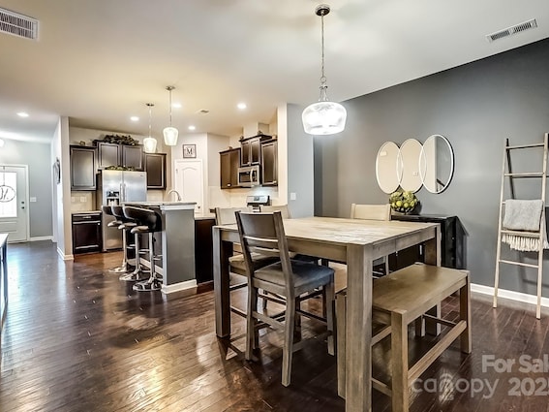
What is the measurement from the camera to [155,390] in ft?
5.75

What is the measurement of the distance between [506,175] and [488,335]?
5.74 ft

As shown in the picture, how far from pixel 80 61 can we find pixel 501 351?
15.4 ft

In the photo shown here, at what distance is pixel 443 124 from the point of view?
3.77 m

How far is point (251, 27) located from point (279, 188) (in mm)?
2672

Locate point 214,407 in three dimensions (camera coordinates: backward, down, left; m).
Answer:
(-1.60, 1.07, 0.32)

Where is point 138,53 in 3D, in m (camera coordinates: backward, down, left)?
(-3.11, -1.58, 1.40)

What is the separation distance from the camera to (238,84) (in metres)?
4.05

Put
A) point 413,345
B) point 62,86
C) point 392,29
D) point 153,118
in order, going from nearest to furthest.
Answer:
point 413,345 < point 392,29 < point 62,86 < point 153,118

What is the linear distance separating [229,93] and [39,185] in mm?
7123

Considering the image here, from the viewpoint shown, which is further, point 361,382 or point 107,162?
point 107,162

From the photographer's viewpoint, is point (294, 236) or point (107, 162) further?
point (107, 162)

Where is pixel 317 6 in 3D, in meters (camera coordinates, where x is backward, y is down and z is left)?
(-2.37, -1.57, -0.33)

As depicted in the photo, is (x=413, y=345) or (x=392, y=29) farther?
(x=392, y=29)

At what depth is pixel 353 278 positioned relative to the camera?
1513 millimetres

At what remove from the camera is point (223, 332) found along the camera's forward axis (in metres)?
2.41

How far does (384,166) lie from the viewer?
4.37m

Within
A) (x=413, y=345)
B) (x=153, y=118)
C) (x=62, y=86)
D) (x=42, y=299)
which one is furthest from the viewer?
(x=153, y=118)

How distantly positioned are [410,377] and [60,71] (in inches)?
176

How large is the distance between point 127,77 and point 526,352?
473cm

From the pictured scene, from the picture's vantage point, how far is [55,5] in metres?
2.31

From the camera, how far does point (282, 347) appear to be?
2.26m

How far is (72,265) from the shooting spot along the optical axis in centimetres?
509
